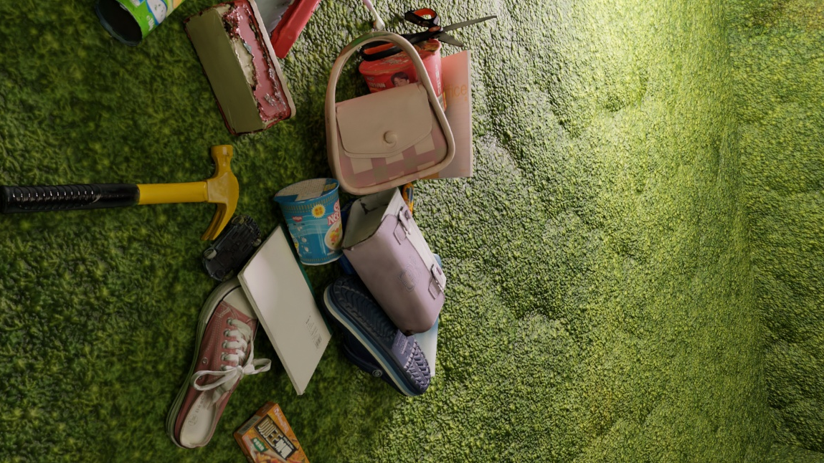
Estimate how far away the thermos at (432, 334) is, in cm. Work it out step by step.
Edges: (439, 255), (430, 374)
Real size parallel to the image plane ~ 21.3 cm
Size in the image = sqrt((439 - 430)**2 + (374 - 255)**2) = 119 px
Focal length ~ 660 px
Distance from the camera = focal length * real size / size in the image = 660 * 21.3 / 119 = 118.1 cm
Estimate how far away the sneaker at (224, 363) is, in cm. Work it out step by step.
Edges: (237, 281), (184, 448)
Real size parallel to the image plane ~ 23.5 cm
Size in the image = sqrt((237 - 184)**2 + (448 - 281)**2) = 175 px
Distance from the camera = focal length * real size / size in the image = 660 * 23.5 / 175 = 88.6 cm
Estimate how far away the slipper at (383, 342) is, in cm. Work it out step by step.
Edges: (325, 289), (424, 392)
Real size parallel to the image plane ~ 23.4 cm
Size in the image = sqrt((424 - 325)**2 + (392 - 289)**2) = 143 px
Distance from the camera = focal length * real size / size in the image = 660 * 23.4 / 143 = 108.0 cm
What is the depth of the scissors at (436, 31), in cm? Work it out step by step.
Edges: (362, 56), (496, 16)
Real size parallel to the image plane ~ 22.9 cm
Size in the image = sqrt((496 - 362)**2 + (56 - 16)**2) = 140 px
Distance from the camera = focal length * real size / size in the image = 660 * 22.9 / 140 = 108.0 cm
